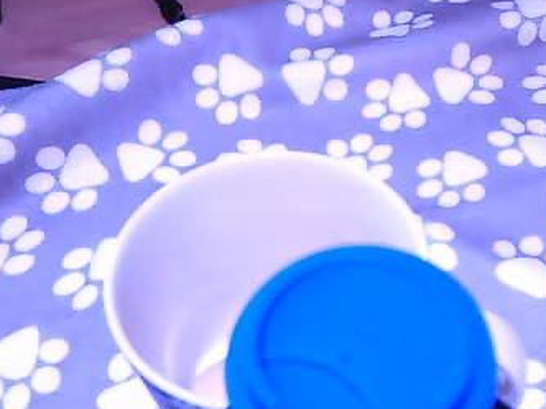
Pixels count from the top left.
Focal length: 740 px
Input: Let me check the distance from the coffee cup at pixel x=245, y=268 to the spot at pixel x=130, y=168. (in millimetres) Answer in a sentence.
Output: Taking depth into account, the coffee cup at pixel x=245, y=268 and the spot at pixel x=130, y=168 are 111 mm apart.
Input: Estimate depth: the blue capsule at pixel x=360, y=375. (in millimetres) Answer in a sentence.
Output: Looking through the camera, the blue capsule at pixel x=360, y=375 is about 90 mm away.
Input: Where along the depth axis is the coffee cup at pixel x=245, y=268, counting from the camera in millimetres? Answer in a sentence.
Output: Seen from the camera, the coffee cup at pixel x=245, y=268 lies at a depth of 233 mm.
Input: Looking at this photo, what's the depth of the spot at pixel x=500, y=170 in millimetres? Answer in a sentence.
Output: The spot at pixel x=500, y=170 has a depth from the camera of 307 mm.
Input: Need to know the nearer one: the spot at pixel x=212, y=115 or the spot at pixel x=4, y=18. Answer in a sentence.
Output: Between the spot at pixel x=212, y=115 and the spot at pixel x=4, y=18, the lens is nearest to the spot at pixel x=212, y=115.
